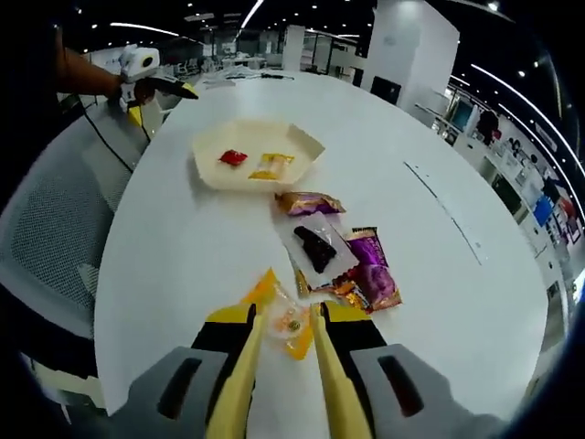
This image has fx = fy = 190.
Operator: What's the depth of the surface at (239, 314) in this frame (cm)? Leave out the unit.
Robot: 8.7
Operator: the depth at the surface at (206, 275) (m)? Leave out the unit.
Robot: 0.173
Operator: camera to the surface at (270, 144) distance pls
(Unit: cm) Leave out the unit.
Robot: 34.1
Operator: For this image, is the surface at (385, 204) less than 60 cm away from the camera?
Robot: Yes
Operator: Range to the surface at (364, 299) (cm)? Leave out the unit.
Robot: 16.2
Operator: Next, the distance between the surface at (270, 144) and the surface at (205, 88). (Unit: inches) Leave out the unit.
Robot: 28.7
